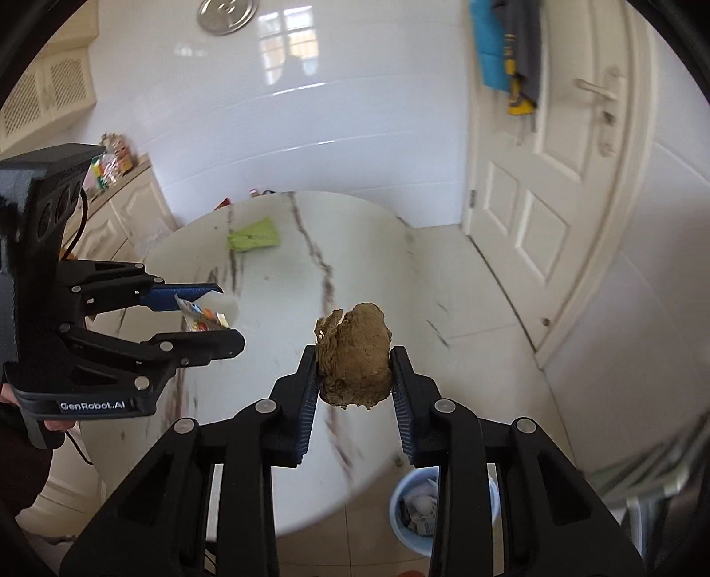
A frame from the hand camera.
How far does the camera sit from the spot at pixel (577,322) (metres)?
0.638 metres or so.
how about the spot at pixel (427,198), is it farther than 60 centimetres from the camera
yep
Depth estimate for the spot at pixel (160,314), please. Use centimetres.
Close to 30.1 centimetres.
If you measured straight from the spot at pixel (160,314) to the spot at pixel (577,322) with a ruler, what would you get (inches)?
My estimate is 39.9 inches.
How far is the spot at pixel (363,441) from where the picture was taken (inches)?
That's 7.0 inches.
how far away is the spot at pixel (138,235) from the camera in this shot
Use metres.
It's about 1.078 metres away.
